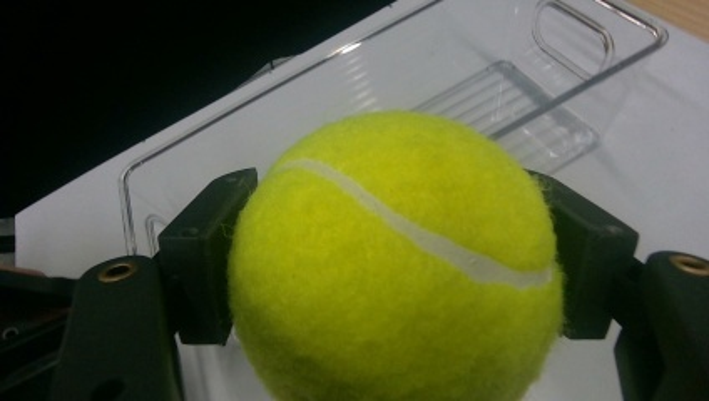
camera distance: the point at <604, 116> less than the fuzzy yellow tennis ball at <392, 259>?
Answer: no
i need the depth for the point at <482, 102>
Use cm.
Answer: 25
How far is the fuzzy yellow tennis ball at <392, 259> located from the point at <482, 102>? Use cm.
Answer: 22
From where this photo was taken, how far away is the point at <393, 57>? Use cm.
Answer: 29
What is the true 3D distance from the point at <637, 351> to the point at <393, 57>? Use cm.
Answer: 27
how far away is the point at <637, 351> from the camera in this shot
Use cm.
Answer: 7
